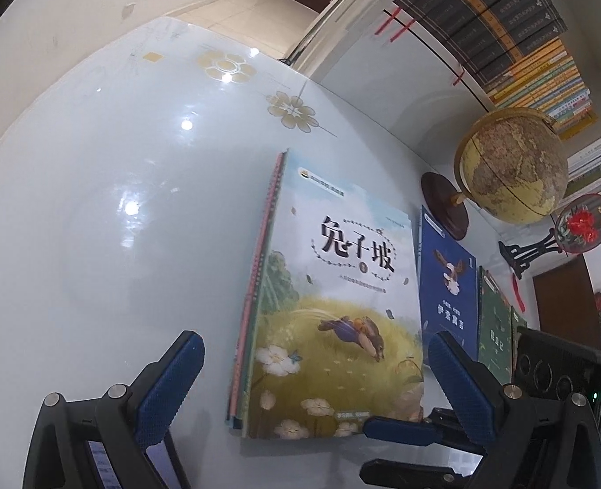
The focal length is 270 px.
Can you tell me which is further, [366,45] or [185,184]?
[366,45]

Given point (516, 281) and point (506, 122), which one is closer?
point (506, 122)

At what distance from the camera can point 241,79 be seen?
30.3 centimetres

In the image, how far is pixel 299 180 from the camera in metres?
0.225

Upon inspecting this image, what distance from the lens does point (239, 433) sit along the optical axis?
0.498ft

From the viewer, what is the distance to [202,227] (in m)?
0.204

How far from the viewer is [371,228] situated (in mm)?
251

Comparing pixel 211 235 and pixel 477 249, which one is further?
pixel 477 249

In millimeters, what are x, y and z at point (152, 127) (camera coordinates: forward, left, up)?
(212, 140, 110)

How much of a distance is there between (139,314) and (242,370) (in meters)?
0.078

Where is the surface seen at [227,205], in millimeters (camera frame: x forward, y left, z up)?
(223, 62, 33)

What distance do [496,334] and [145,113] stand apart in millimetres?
612

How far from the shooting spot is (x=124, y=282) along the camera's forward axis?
0.157 m

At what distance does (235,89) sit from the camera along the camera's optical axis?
28.9 cm

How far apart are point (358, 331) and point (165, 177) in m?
0.198

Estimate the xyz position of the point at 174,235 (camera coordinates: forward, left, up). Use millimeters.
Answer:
(189, 95, 7)

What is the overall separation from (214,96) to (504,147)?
0.370 meters

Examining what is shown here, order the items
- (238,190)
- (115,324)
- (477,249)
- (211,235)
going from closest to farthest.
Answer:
(115,324) → (211,235) → (238,190) → (477,249)

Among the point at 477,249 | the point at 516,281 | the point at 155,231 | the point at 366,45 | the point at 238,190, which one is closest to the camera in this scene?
the point at 155,231

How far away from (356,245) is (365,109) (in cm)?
30.9

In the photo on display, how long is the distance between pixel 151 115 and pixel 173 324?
19.6 cm

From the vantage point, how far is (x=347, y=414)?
16.1 cm

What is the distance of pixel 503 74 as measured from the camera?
0.316 m
